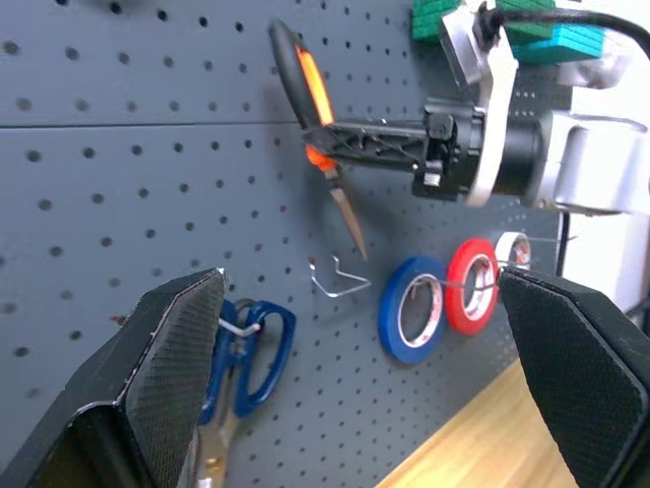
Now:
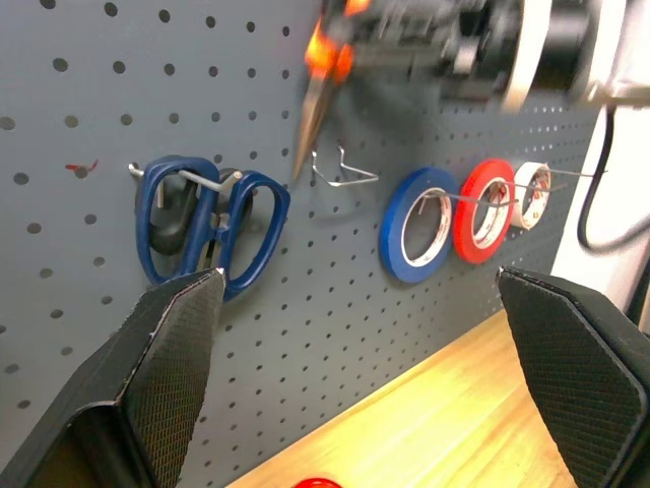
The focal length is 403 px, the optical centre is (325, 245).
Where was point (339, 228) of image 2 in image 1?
[341, 324]
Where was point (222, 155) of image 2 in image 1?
[235, 285]
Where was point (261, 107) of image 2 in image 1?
[265, 239]
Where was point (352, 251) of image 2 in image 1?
[355, 342]
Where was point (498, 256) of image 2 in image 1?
[492, 320]
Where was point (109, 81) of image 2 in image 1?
[142, 246]
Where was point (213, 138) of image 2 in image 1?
[227, 272]
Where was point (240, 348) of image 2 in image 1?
[261, 450]
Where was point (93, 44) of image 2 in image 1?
[130, 220]
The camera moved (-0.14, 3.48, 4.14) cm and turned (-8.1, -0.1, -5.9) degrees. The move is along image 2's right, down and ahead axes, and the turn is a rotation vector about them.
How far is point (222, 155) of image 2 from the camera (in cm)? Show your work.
Match in image 1: (235, 285)
Lens distortion: small
With the camera's turn undone = (235, 285) rotated by (8.1, 0.1, 5.9) degrees = (235, 219)
Parallax in y = 219 - 155 = 64 px
Pixels from centre = 219 - 245 = -26 px
Depth = (focal length × move down - pixels from centre × move ahead) / parallax = (403 × 3.48 - (-26) × 4.14) / 64 = (1402.44 - (-107.64)) / 64 = 1510.08 / 64 = 23.6 cm
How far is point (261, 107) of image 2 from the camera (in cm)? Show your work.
Match in image 1: (265, 239)
Lens distortion: small
With the camera's turn undone = (265, 239) rotated by (8.1, 0.1, 5.9) degrees = (269, 175)
Parallax in y = 175 - 107 = 68 px
Pixels from centre = 175 - 245 = -70 px
Depth = (focal length × move down - pixels from centre × move ahead) / parallax = (403 × 3.48 - (-70) × 4.14) / 68 = (1402.44 - (-289.8)) / 68 = 1692.24 / 68 = 24.9 cm
